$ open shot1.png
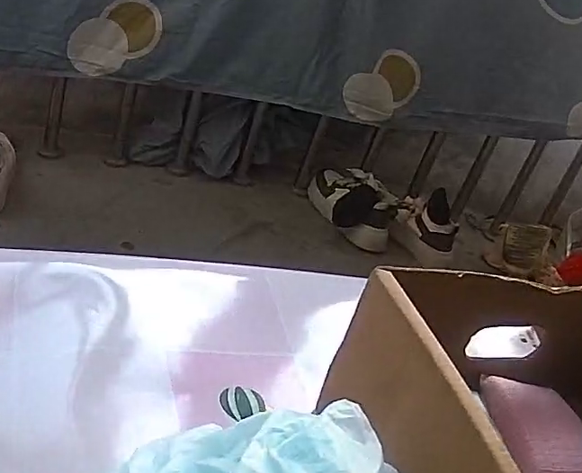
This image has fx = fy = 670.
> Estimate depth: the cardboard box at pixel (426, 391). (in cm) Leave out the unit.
32.8
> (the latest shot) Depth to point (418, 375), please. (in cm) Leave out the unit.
33.5
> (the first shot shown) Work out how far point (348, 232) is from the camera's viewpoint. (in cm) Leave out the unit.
148.7
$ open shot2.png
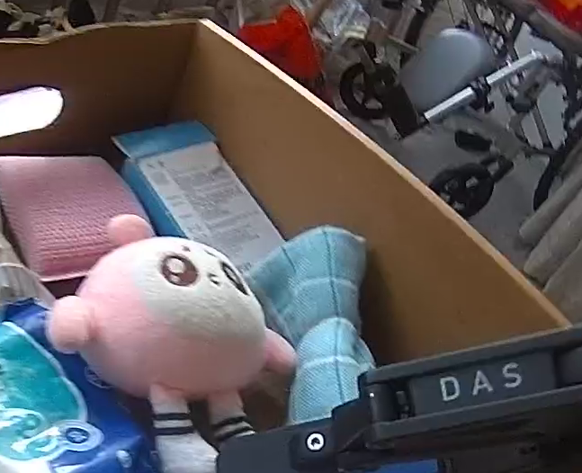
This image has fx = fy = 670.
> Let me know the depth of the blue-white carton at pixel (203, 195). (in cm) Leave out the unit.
42.2
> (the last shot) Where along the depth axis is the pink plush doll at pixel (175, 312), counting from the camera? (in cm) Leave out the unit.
28.7
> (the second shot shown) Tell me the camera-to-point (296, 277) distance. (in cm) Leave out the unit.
37.8
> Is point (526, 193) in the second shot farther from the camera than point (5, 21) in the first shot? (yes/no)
Yes
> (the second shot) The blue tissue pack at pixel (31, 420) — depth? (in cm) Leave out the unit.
24.7
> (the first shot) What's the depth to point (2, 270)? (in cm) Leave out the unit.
45.4
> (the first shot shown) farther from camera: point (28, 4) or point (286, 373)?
point (28, 4)
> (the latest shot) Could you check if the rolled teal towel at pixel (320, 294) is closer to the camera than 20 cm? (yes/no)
No
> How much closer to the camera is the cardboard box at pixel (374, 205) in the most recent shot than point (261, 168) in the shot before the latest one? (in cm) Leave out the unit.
118.5
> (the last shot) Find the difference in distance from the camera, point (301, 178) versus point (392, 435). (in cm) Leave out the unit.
26.0
